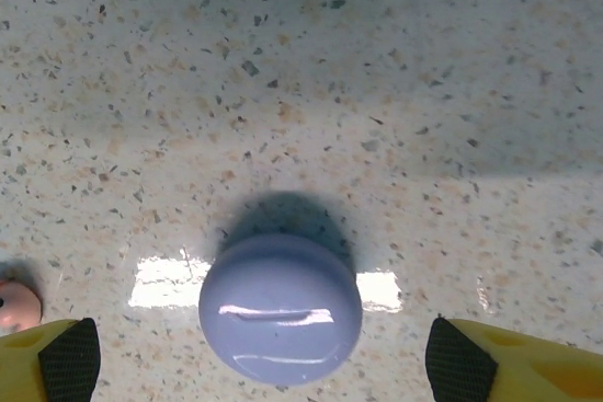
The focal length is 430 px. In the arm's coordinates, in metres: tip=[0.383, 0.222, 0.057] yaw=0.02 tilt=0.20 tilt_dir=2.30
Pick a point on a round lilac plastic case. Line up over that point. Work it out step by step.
Round lilac plastic case: pixel (281, 309)
Where the gripper would land: (273, 276)
Error right in the picture ≈ 0.002 m
Error up in the picture ≈ -0.010 m
Picture right, in the arm's axes = (cos(yaw), sin(yaw)) = (cos(0.02), sin(0.02)) = (1.000, 0.020)
Picture up, in the arm's axes = (-sin(yaw), cos(yaw)) = (-0.020, 1.000)
Move = error right * picture right + error up * picture up = 0.002 * (1.000, 0.020) + (-0.010) * (-0.020, 1.000) = (0.002, -0.010) m
Target = tip + move = (0.383, 0.222) + (0.002, -0.010) = (0.385, 0.212) m
Length of the move = sqrt(0.002^2 + (-0.010)^2) = 0.010 m
Lined up already (within 0.02 m)? 0.010 < 0.02, so yes
